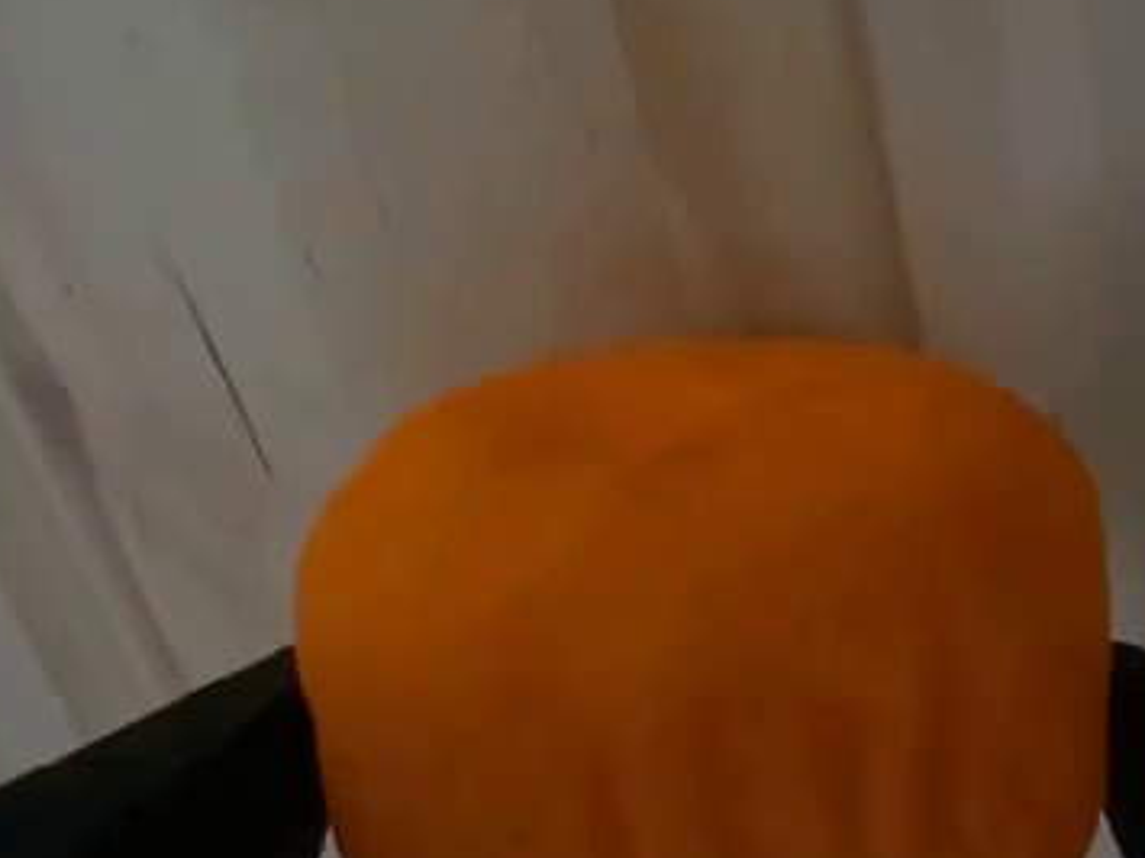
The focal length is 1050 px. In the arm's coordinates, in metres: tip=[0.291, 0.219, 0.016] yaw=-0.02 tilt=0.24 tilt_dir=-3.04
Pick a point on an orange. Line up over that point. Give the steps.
Orange: pixel (701, 698)
Going straight down, the gripper lands at: (739, 694)
Gap right in the image ≈ 0.001 m
Gap up in the image ≈ 0.016 m
Image right, in the arm's axes = (cos(yaw), sin(yaw)) = (cos(-0.02), sin(-0.02)) = (1.000, -0.020)
Image up, in the arm's axes = (-sin(yaw), cos(yaw)) = (0.020, 1.000)
Move = gap right × image right + gap up × image up = 0.001 × (1.000, -0.020) + 0.016 × (0.020, 1.000) = (0.001, 0.016) m
New position = tip + move = (0.291, 0.219) + (0.001, 0.016) = (0.292, 0.235) m
Length of the move = √(0.001² + 0.016²) = 0.016 m
Lined up already (within 0.02 m)? 0.016 < 0.02, so yes
